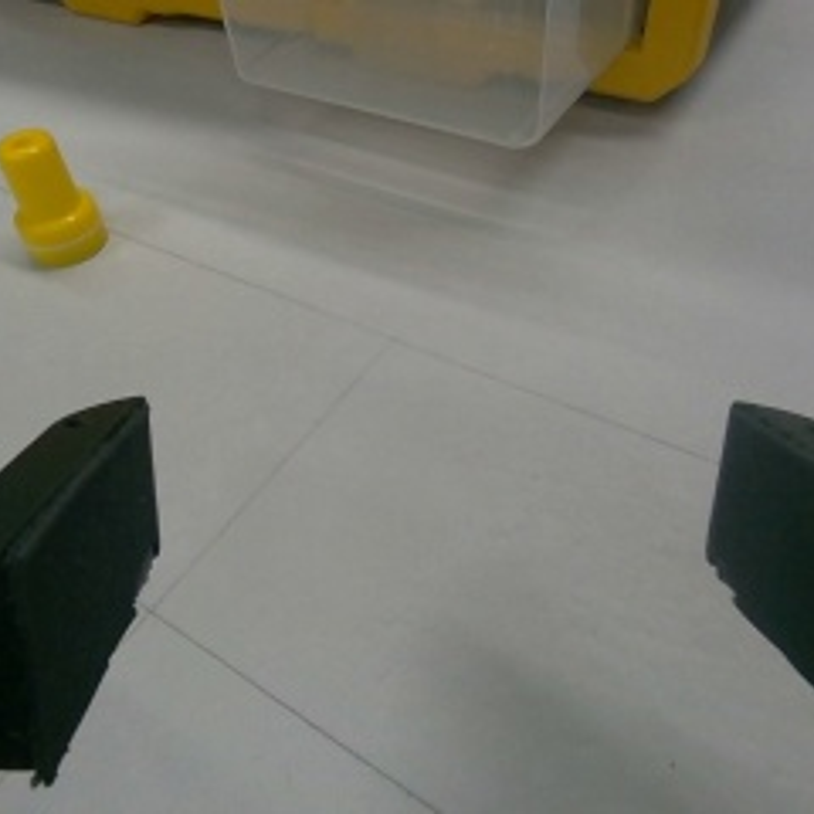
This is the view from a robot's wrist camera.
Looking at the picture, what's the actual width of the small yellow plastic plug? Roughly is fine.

2 centimetres

